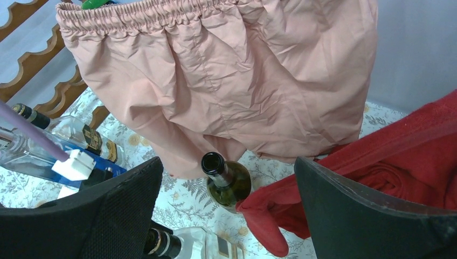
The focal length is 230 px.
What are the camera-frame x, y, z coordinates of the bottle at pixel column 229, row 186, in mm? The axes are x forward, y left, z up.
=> [343, 2, -80]
